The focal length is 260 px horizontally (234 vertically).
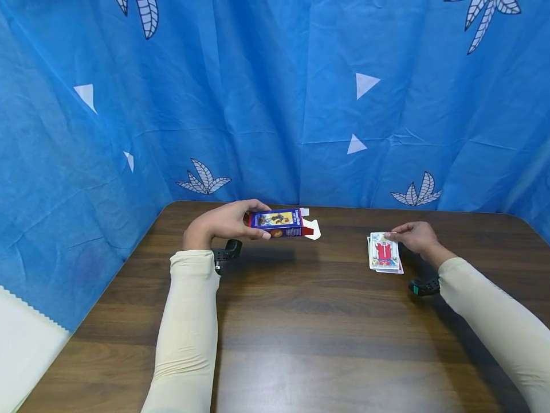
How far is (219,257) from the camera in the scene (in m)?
0.450

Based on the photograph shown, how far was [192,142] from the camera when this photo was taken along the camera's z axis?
0.657m

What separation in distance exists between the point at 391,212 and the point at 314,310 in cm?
39.9

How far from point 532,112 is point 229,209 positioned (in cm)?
64.7

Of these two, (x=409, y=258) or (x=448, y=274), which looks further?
(x=409, y=258)

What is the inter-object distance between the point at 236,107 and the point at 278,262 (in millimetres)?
390

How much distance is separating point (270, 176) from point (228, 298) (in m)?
0.348

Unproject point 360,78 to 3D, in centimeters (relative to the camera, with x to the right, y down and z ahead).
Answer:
(17.0, -28.1, 51.2)

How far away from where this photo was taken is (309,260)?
59.4cm

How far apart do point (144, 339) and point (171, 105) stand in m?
0.517

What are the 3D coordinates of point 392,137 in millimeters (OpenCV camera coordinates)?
(276, -180, 600)

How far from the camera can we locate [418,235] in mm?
520

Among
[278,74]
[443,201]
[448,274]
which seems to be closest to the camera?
[448,274]

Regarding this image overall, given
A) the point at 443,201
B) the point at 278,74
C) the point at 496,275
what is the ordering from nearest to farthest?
the point at 278,74 → the point at 496,275 → the point at 443,201

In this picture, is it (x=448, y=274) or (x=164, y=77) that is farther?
(x=164, y=77)

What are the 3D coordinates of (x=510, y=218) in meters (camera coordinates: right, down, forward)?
(0.649, 0.038, 0.681)

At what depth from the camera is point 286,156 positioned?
0.651 m

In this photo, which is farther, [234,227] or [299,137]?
[299,137]

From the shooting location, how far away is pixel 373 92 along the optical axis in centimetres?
53.5

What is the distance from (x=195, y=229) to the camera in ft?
1.394

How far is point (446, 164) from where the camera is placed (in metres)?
0.638

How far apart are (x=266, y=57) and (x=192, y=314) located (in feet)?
1.633

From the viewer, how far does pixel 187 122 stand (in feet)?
2.056
